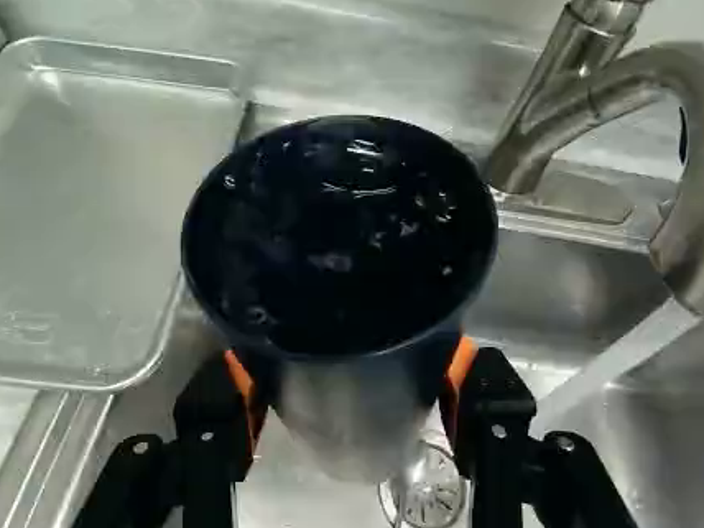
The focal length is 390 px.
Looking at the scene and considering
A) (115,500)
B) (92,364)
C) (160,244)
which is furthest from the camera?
(160,244)

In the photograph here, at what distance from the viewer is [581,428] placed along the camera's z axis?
0.476m

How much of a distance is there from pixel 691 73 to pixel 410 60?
0.258 meters

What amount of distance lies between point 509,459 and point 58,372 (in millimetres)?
253

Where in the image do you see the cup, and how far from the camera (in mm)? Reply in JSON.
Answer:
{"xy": [338, 229], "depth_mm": 147}

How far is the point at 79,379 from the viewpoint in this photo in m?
0.230

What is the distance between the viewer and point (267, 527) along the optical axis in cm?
39.5

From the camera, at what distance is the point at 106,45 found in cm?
37.2

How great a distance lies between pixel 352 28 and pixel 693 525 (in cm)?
59.0

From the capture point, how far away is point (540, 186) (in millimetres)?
373

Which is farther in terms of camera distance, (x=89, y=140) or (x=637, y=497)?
(x=637, y=497)

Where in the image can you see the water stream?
[622,359]

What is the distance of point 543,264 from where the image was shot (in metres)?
0.393

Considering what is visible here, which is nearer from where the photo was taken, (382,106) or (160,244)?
(160,244)

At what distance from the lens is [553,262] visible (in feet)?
1.281

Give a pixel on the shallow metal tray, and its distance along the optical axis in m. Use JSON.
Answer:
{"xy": [56, 214], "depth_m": 0.302}

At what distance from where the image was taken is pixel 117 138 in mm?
350

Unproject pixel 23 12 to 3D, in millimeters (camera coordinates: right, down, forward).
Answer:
(-309, -237, 358)

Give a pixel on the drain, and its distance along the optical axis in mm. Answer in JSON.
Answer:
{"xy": [433, 497], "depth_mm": 433}

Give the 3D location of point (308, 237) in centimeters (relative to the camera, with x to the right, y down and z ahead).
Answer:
(-1.6, -1.0, 14.4)

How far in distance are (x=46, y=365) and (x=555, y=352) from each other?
51.0cm
